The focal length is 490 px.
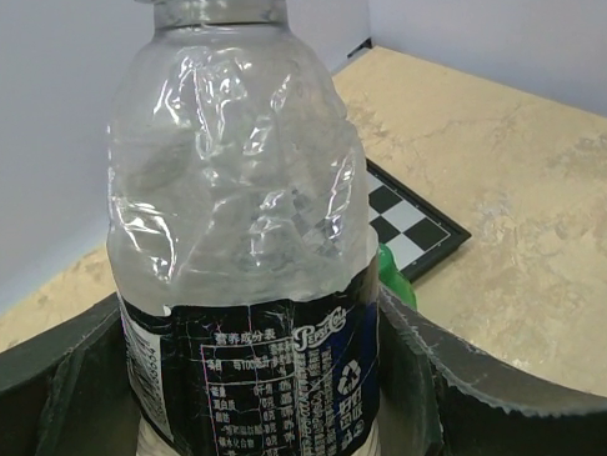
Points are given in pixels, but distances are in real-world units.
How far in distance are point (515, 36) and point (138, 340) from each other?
28.51 inches

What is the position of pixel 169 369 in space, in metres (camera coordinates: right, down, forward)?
(-0.025, 0.026, 0.090)

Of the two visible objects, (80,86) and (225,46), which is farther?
(80,86)

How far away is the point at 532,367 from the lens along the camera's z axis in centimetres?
43.6

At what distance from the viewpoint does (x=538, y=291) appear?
0.481 metres

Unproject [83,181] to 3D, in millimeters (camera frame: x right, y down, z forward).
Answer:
(-288, -60, 623)

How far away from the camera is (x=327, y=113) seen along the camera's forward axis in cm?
9.3

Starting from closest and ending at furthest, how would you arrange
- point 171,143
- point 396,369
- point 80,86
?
point 171,143 → point 396,369 → point 80,86

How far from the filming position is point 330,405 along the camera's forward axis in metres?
0.094

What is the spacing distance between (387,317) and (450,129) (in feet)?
1.955

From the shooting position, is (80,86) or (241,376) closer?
(241,376)

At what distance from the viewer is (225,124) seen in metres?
0.084

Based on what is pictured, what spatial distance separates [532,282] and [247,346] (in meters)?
0.468

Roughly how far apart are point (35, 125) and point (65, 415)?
0.563m

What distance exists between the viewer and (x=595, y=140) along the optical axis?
1.956 feet

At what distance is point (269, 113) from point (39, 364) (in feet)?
0.189

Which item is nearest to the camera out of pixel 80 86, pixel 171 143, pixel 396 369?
pixel 171 143

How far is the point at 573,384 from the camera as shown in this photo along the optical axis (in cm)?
42.0

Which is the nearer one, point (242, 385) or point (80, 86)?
point (242, 385)

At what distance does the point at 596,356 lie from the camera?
43.2 centimetres

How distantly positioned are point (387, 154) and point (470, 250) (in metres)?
0.185

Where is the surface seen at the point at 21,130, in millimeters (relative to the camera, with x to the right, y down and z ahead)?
(-325, -112, 544)

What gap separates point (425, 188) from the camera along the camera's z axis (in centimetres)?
59.7
